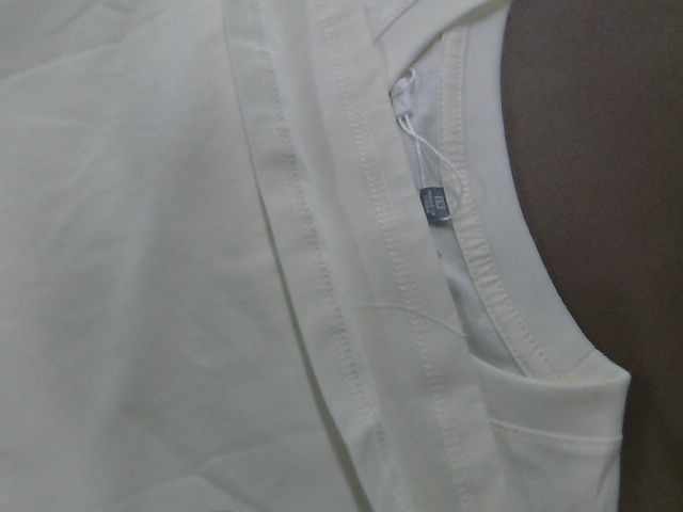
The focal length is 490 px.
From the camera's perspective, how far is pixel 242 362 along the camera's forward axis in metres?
0.22

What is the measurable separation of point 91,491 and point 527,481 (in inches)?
7.34

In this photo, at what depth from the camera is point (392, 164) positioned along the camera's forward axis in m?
0.21

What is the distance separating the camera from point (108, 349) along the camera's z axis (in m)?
0.23

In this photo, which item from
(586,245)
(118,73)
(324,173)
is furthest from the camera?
(118,73)

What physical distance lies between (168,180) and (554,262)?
176 mm

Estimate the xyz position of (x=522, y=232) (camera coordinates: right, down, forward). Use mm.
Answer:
(74, -9, 203)

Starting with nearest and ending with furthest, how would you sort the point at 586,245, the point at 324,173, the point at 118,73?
the point at 586,245
the point at 324,173
the point at 118,73

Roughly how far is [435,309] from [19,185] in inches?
8.45

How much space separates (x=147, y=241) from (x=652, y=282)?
0.713 feet

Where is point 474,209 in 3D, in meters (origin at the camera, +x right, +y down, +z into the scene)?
(0.055, -0.019, 0.207)

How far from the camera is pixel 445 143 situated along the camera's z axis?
0.695 ft

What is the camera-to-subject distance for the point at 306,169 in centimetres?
22.1

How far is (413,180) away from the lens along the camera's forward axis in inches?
8.34

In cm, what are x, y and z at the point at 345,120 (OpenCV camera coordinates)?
(0.1, -6.0, 22.1)

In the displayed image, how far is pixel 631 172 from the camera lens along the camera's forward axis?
200 millimetres

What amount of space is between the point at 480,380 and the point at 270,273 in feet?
0.33

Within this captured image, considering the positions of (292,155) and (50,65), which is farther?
(50,65)

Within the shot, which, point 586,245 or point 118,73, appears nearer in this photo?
point 586,245

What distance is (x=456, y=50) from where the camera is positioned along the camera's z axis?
8.56 inches

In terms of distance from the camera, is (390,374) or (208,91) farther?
(208,91)

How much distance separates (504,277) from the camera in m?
0.20

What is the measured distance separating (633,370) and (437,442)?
3.17 inches
